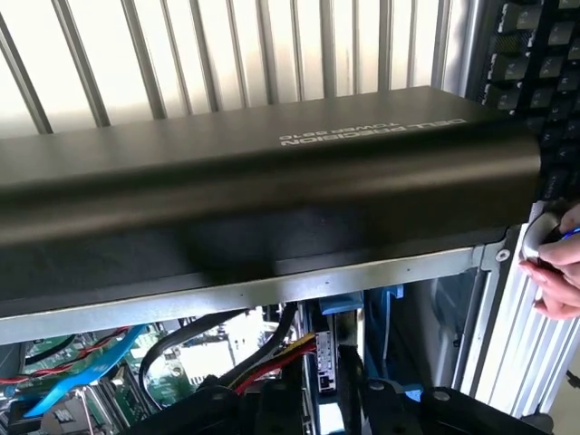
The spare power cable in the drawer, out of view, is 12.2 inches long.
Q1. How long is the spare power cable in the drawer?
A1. The spare power cable is 12.2 inches long.

Q2. Which of these is closer to the viewer: pixel (x=299, y=76) or pixel (x=246, y=327)?
A2. pixel (x=299, y=76)

Q3. what depth is the point located at (x=324, y=361) at
Give it in millimeters.
A3. 162

Q4. At what distance from the camera does pixel (x=416, y=273) appear, in millimeters?
A4. 121

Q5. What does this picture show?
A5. It shows an opened Dell Precision tower computer with a dark cover panel, exposed wiring and circuit boards, and a person's hand at the right.

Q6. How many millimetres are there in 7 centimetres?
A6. There are 70 millimetres in 7 centimetres.

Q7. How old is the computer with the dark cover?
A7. Can't tell from the photo.

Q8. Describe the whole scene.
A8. A dark panel with Dell Precision lettering stretches across the middle, in front of a ribbed, shiny metallic surface. Below it are colourful cables, green circuit boards and blue plastic parts, with black gripper parts at the bottom edge. A person's hand is visible at the right.

